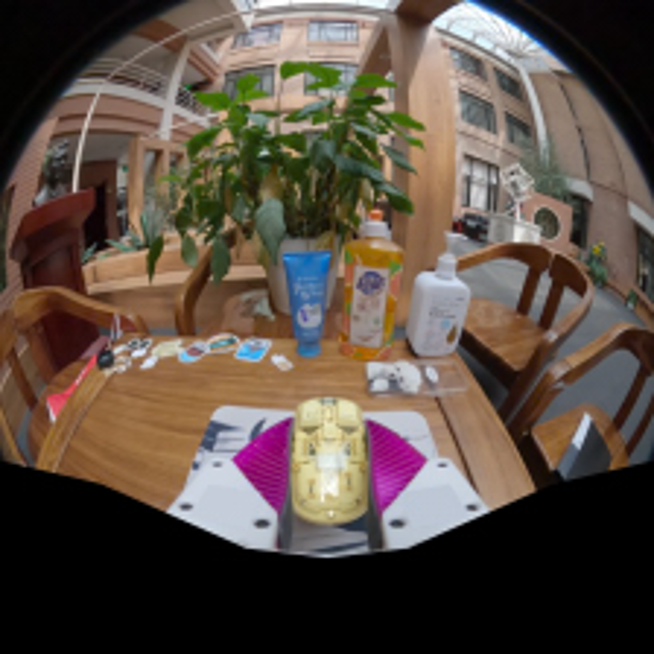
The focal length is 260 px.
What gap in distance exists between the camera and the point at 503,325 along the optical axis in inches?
33.63

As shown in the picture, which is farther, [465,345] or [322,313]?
[465,345]

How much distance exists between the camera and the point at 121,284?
1399mm

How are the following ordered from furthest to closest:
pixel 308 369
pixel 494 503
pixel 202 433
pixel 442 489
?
pixel 308 369
pixel 202 433
pixel 494 503
pixel 442 489

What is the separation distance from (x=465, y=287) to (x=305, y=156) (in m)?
0.778

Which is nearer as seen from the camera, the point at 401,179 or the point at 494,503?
the point at 494,503

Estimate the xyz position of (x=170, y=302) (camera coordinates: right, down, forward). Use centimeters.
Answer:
(-100.4, -15.5, 141.3)

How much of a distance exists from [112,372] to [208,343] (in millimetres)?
204

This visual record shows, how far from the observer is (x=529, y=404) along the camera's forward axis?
16.66 inches

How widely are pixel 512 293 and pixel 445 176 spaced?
1805mm

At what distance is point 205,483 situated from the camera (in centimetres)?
7.7

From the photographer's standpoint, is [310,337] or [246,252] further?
[246,252]

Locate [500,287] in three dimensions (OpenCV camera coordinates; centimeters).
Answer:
(198.4, -44.3, 240.8)

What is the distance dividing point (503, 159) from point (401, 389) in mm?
9036

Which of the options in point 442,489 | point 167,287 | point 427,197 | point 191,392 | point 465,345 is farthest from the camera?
point 167,287

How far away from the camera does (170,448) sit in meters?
0.228

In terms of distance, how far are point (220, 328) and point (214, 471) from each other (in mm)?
811

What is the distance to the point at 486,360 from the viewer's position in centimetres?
72.5

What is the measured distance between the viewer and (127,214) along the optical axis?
12.152ft

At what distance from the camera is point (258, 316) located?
0.905 metres

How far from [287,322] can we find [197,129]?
7.588 m

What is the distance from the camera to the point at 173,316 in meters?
1.462

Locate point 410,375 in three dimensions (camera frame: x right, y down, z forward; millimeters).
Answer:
(118, 69, 345)
